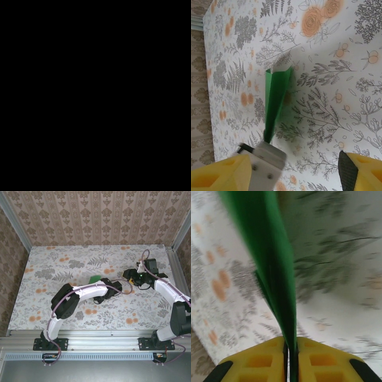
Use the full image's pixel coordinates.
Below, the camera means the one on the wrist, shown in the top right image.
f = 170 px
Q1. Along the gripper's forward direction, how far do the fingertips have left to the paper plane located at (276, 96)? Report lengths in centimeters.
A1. 22.5

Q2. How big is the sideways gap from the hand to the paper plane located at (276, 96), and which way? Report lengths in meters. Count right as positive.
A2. -0.034

